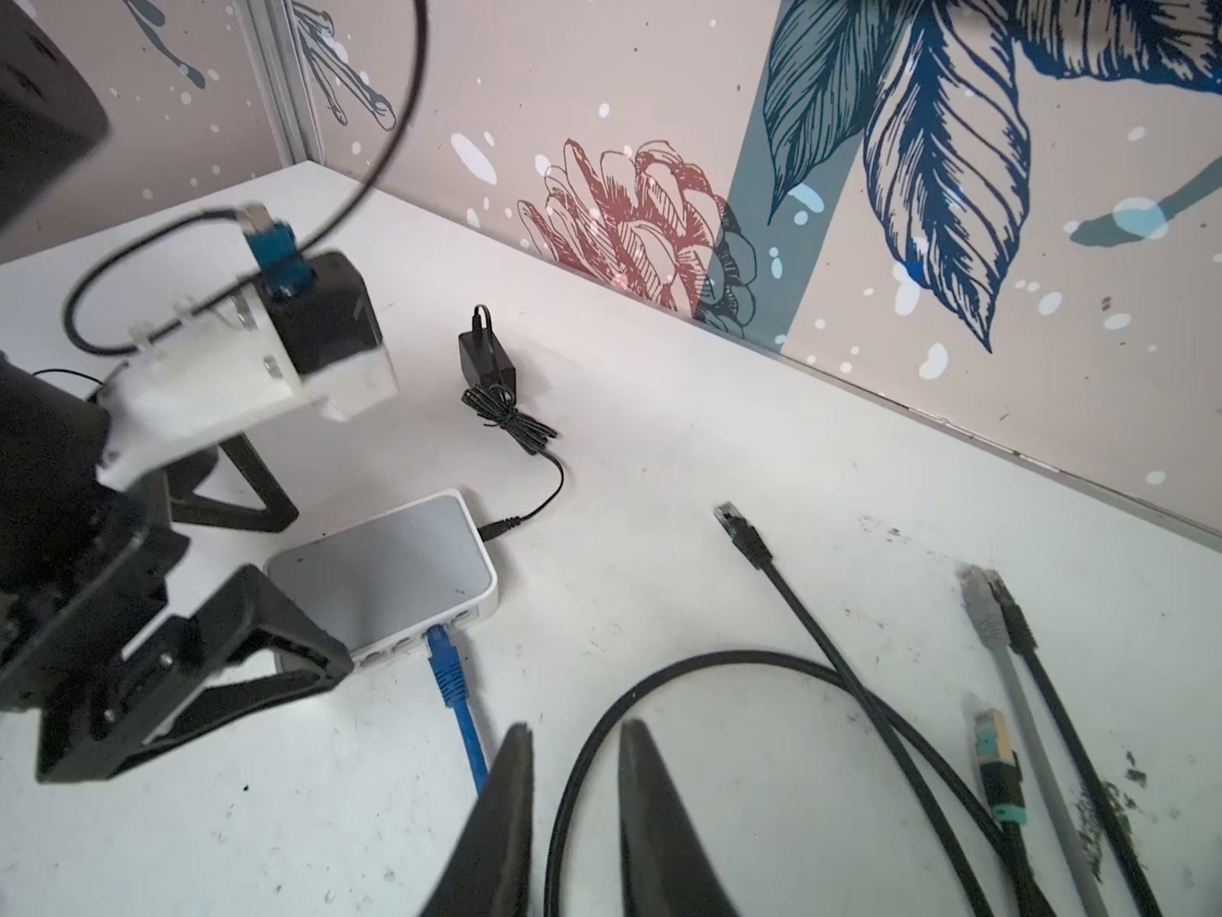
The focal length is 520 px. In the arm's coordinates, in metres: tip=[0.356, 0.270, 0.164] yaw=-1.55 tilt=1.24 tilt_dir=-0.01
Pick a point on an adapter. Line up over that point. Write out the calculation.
Adapter: at (486, 360)
Where the gripper would land: (534, 874)
Error right in the picture ≈ -0.048 m
Error up in the picture ≈ 0.259 m
Picture right, in the arm's axes = (cos(yaw), sin(yaw)) = (cos(-1.55), sin(-1.55)) = (0.021, -1.000)
Picture up, in the arm's axes = (-sin(yaw), cos(yaw)) = (1.000, 0.021)
Move = error right × picture right + error up × picture up = -0.048 × (0.021, -1.000) + 0.259 × (1.000, 0.021) = (0.258, 0.053) m
New position = tip + move = (0.356, 0.270) + (0.258, 0.053) = (0.614, 0.323) m
Length of the move = √(0.258² + 0.053²) = 0.263 m
Lined up before the move (within 0.02 m)? 0.263 ≥ 0.02, so no
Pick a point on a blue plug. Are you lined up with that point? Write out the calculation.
Blue plug: at (443, 647)
Where the gripper would land: (534, 874)
Error right in the picture ≈ -0.047 m
Error up in the picture ≈ 0.079 m
Picture right, in the arm's axes = (cos(yaw), sin(yaw)) = (cos(-1.55), sin(-1.55)) = (0.021, -1.000)
Picture up, in the arm's axes = (-sin(yaw), cos(yaw)) = (1.000, 0.021)
Move = error right × picture right + error up × picture up = -0.047 × (0.021, -1.000) + 0.079 × (1.000, 0.021) = (0.078, 0.049) m
New position = tip + move = (0.356, 0.270) + (0.078, 0.049) = (0.434, 0.319) m
Length of the move = √(0.078² + 0.049²) = 0.092 m
Lined up (within 0.02 m)? 0.092 ≥ 0.02, so no
